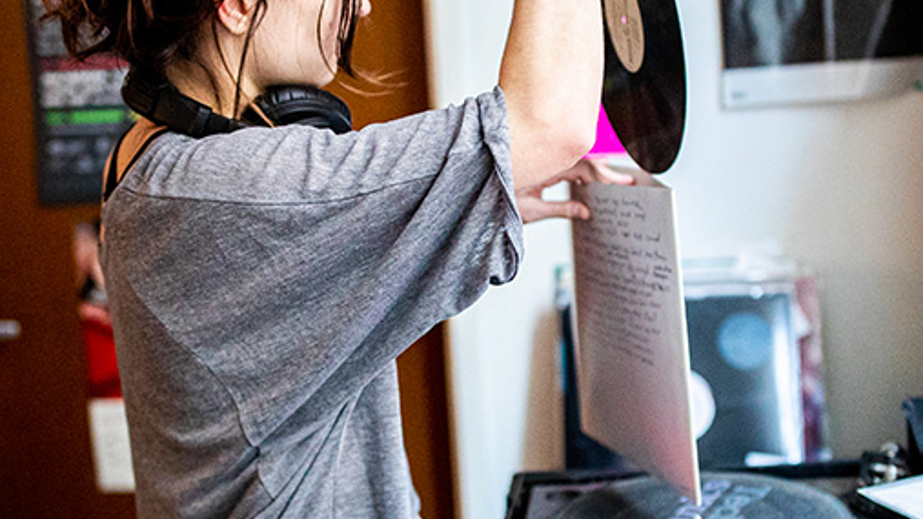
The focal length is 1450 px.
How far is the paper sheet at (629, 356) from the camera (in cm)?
135.5
